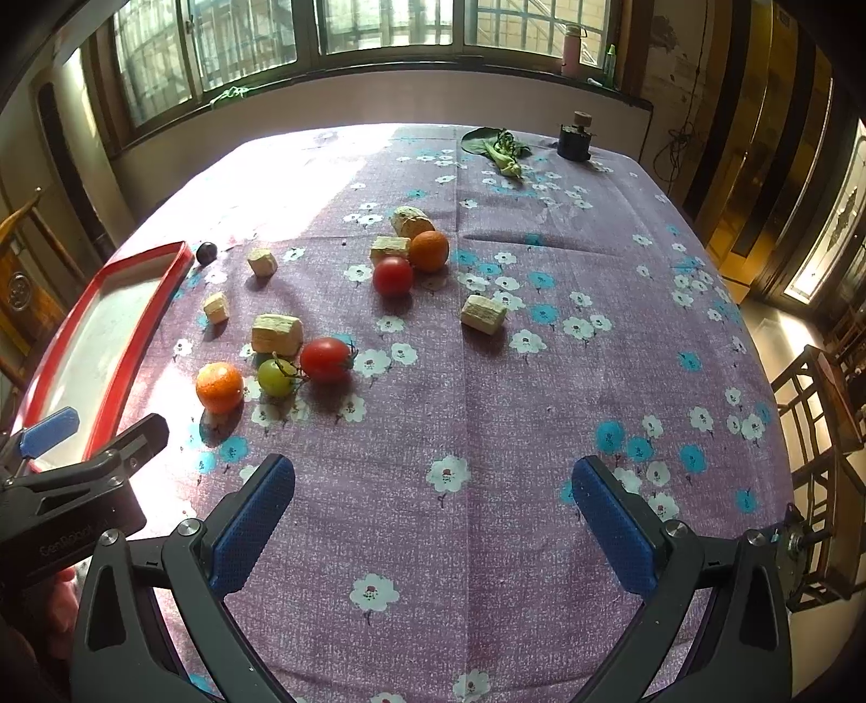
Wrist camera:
Which direction, left or right, in the image should the small orange at pixel (x=428, y=250) be carried to place it onto the green tomato at pixel (x=275, y=382)?
1. left
2. right
1.
After a 90-degree clockwise rotation of the image, is the green tomato at pixel (x=275, y=382) positioned below or above the small orange at pixel (x=428, y=250)?
1. below
2. above
2.
Using screen coordinates where y increases downward, is the dy needed to move a cursor from the green tomato at pixel (x=275, y=382) to the small orange at pixel (x=428, y=250) negative or positive?
1. negative
2. positive
1.
